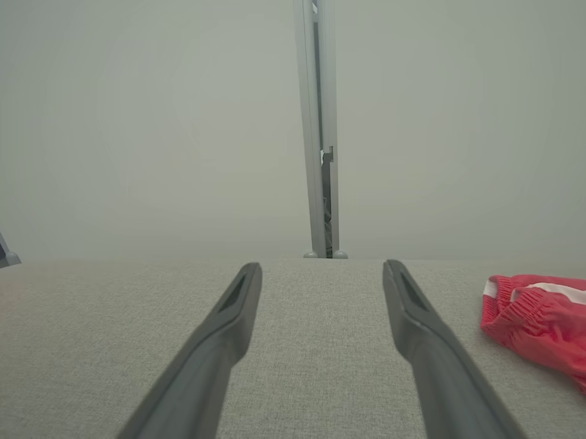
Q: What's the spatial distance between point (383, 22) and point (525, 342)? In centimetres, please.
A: 58.2 centimetres.
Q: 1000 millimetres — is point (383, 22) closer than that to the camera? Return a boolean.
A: True
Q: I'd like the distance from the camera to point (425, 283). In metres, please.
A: 0.361 metres.
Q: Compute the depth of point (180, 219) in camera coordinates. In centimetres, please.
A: 79.9 centimetres.
